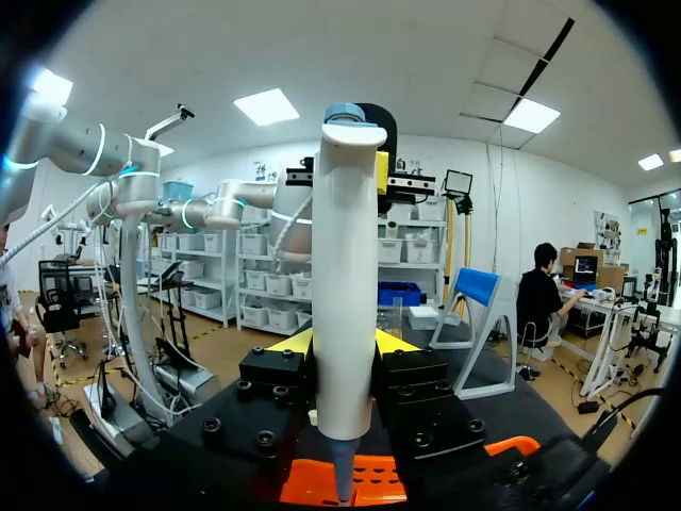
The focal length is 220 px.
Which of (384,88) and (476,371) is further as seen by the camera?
(384,88)

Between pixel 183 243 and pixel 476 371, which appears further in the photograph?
pixel 183 243

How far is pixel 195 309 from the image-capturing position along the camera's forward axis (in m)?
2.665

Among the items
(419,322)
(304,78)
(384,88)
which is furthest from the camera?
(384,88)

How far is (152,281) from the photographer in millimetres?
1302

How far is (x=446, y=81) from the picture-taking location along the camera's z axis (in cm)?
148.5

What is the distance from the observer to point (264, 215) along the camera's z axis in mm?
2510

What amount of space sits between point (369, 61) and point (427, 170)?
1.600m

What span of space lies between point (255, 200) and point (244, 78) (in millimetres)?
1714

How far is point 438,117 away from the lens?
7.010 feet

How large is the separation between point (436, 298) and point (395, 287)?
20.32 inches

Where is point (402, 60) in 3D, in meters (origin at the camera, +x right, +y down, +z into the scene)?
(0.477, -1.555, 1.321)

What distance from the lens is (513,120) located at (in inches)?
68.44

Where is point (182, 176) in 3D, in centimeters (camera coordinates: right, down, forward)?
(-323.0, -143.9, 343.9)

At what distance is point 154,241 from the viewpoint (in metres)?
2.989

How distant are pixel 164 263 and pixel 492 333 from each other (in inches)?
196.94

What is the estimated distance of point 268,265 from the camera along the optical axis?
9.638ft
